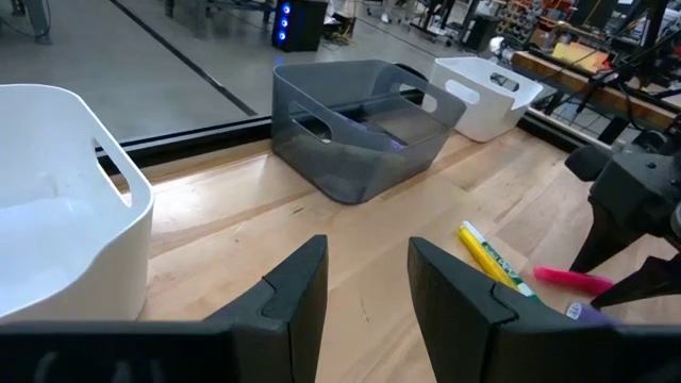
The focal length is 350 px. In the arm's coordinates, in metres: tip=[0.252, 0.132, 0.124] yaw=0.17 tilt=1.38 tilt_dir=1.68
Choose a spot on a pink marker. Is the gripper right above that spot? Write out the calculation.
Pink marker: at (590, 283)
Going straight down, the gripper lands: below the picture
Error right in the picture ≈ 0.257 m
Error up in the picture ≈ 0.144 m
Picture right, in the arm's axes = (cos(yaw), sin(yaw)) = (cos(0.17), sin(0.17)) = (0.986, 0.169)
Picture up, in the arm's axes = (-sin(yaw), cos(yaw)) = (-0.169, 0.986)
Move = error right × picture right + error up × picture up = 0.257 × (0.986, 0.169) + 0.144 × (-0.169, 0.986) = (0.229, 0.185) m
Goal = tip + move = (0.252, 0.132) + (0.229, 0.185) = (0.481, 0.317) m
Length of the move = √(0.229² + 0.185²) = 0.294 m
Lined up (within 0.02 m)? 0.294 ≥ 0.02, so no
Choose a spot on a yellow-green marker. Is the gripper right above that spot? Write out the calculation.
Yellow-green marker: at (483, 240)
Going straight down, the gripper lands: below the picture
Error right in the picture ≈ 0.155 m
Error up in the picture ≈ 0.168 m
Picture right, in the arm's axes = (cos(yaw), sin(yaw)) = (cos(0.17), sin(0.17)) = (0.986, 0.169)
Picture up, in the arm's axes = (-sin(yaw), cos(yaw)) = (-0.169, 0.986)
Move = error right × picture right + error up × picture up = 0.155 × (0.986, 0.169) + 0.168 × (-0.169, 0.986) = (0.124, 0.192) m
Goal = tip + move = (0.252, 0.132) + (0.124, 0.192) = (0.376, 0.324) m
Length of the move = √(0.124² + 0.192²) = 0.229 m
Lined up (within 0.02 m)? 0.229 ≥ 0.02, so no
